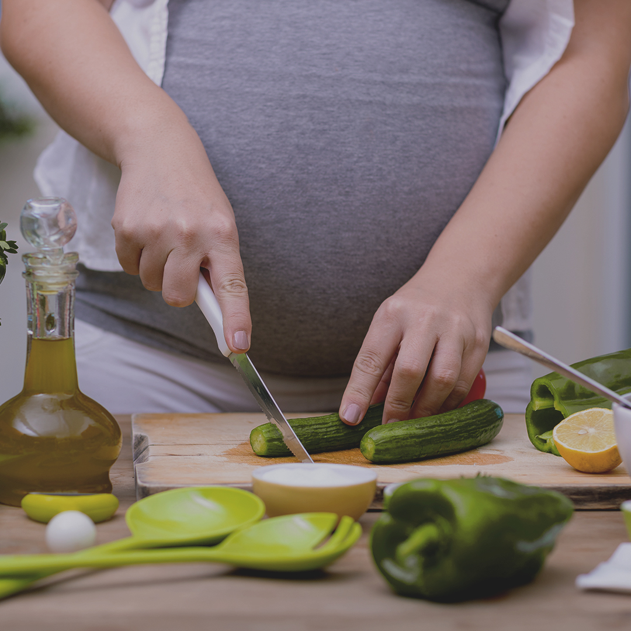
Q: What's the span of the white bowl at pixel (315, 488) along its longest direction? In centimetres, please. Tell me briefly.
A: Maybe 8.9 cm.
Q: Is the lemon half's width under 4 cm? True or false?
A: False
Q: What's the cucumber at pixel (434, 434)'s width? In centimetres, please. Tell me briefly.
A: The cucumber at pixel (434, 434): about 3.6 cm.
